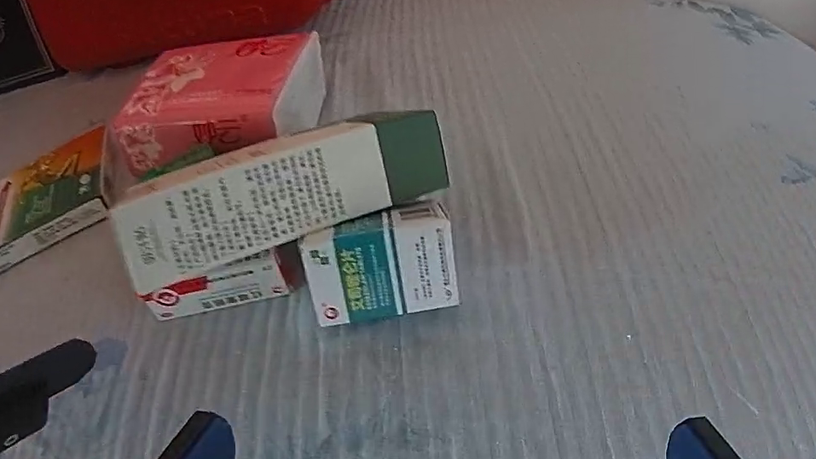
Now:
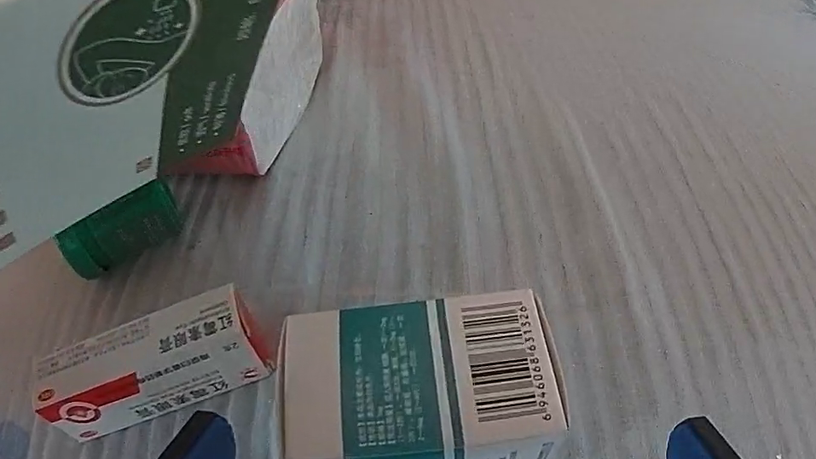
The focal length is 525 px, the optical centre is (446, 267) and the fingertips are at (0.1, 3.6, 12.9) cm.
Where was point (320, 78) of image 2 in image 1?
[324, 106]
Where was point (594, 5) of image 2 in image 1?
[533, 39]
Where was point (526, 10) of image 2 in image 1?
[478, 46]
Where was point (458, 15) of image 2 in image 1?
[424, 53]
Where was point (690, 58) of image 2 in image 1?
[603, 77]
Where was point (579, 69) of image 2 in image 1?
[512, 91]
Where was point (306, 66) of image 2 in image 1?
[315, 98]
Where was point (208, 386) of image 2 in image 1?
[250, 293]
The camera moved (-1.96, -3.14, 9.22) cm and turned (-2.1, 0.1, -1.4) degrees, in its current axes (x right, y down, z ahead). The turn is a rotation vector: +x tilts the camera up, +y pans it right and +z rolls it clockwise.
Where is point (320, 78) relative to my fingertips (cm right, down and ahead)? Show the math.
In image 1: (324, 106)
Lens distortion: small
Corrected for the turn = (324, 106) rotated by (2.1, -0.1, 1.4) degrees = (326, 82)
Parallax in x = 326 - 320 = 6 px, too small to triangulate
Depth by eye ≈ 23.3 cm
Right of the camera ≈ -6.0 cm
Down from the camera ≈ -9.0 cm
From the fingertips = (right, down, depth) - fingertips = (-6.0, -9.0, 23.3) - (0.1, 3.6, 12.9) = (-6.1, -12.6, 10.4) cm
Between the fingers? no
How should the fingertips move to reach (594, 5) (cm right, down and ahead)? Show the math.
In image 1: (533, 39)
Lens distortion: too large to triangulate
Depth by eye ≈ 28.2 cm
Right of the camera ≈ 9.0 cm
Down from the camera ≈ -16.0 cm
From the fingertips = (right, down, depth) - fingertips = (9.0, -16.0, 28.2) - (0.1, 3.6, 12.9) = (8.9, -19.6, 15.3) cm
Between the fingers? no
